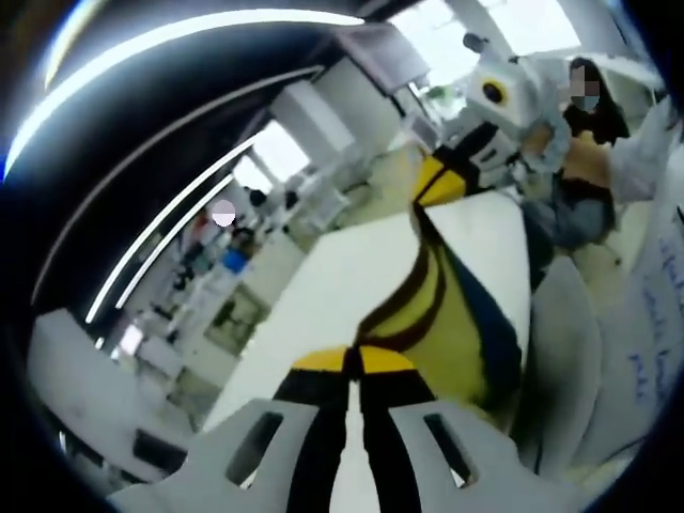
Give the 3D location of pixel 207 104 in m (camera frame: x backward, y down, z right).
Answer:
(-2.107, -1.947, -1.905)

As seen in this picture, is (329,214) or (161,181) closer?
(329,214)

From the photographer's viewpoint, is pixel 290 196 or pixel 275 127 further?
pixel 275 127

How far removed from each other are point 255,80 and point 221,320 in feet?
12.643

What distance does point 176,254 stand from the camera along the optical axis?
18.172 ft

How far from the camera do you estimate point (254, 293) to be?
2390 millimetres

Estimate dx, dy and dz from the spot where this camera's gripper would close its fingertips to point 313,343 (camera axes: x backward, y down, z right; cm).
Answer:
(-68.0, 30.3, -13.8)

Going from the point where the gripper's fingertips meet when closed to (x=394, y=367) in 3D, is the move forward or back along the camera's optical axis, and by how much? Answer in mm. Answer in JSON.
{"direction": "back", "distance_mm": 39}

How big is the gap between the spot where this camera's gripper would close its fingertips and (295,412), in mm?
71

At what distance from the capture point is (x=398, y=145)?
222.0 cm

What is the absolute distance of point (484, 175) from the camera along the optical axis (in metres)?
0.180

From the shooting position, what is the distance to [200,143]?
334.1cm

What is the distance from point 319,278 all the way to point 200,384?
11.170 feet

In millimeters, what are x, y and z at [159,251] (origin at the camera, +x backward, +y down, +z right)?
(-4887, 41, -5571)

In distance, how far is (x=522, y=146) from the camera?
0.546 feet

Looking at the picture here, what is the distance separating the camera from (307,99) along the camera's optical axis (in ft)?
12.417

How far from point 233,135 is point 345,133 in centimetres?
260.4

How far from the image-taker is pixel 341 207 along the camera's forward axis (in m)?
2.659

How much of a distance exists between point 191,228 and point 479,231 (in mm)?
7387

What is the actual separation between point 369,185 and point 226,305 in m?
3.025

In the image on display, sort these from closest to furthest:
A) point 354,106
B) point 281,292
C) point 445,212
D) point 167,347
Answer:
point 445,212, point 167,347, point 281,292, point 354,106

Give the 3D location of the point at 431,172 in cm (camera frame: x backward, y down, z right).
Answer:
(-19.8, -7.4, 7.7)

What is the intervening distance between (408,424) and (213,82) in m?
3.609

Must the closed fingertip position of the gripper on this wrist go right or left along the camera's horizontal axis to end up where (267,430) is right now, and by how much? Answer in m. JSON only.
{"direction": "left", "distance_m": 0.022}

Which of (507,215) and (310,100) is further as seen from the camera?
(310,100)

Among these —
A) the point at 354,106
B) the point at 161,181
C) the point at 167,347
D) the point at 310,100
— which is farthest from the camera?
the point at 354,106

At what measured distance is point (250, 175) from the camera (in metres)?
6.200
